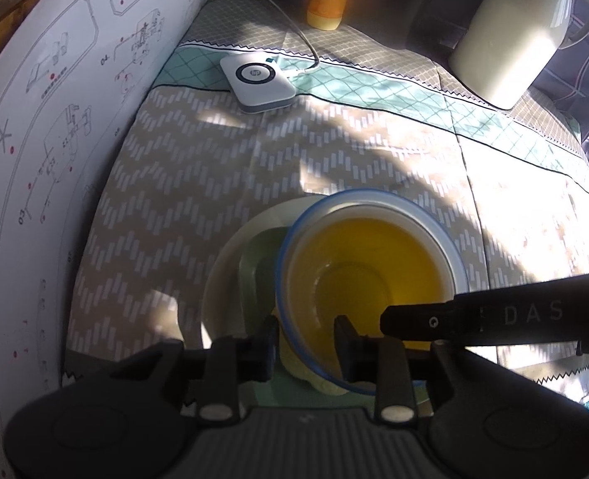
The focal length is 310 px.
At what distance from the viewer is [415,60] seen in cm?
39.7

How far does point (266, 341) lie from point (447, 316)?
0.07 meters

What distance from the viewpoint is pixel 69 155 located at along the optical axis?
0.622 ft

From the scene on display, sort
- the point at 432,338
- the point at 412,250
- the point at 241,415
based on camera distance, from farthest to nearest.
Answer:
the point at 412,250
the point at 432,338
the point at 241,415

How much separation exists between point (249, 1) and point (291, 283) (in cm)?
50.2

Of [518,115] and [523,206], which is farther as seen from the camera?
[518,115]

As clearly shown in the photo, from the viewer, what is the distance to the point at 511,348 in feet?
0.73

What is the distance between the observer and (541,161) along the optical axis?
36.0cm

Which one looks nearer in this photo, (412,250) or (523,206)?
(412,250)

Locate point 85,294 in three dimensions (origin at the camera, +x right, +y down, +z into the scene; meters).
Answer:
(-0.164, 0.041, 0.199)

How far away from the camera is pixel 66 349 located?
0.18 meters

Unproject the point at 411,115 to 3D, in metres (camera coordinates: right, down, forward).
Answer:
(0.140, -0.151, 0.333)

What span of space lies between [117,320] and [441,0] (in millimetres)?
647

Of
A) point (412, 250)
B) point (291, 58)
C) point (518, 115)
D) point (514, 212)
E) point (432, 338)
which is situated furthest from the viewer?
point (518, 115)

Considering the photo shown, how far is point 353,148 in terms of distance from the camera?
0.961ft

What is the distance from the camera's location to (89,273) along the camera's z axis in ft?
0.68

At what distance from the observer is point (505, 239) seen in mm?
280

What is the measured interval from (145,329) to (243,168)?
15.6cm

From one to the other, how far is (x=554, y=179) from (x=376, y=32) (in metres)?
0.37

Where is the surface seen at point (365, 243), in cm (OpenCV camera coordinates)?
(3.9, 0.2, 16.5)

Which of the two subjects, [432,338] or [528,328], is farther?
[432,338]

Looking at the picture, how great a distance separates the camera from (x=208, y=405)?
6.1cm

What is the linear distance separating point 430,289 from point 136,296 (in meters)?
0.20
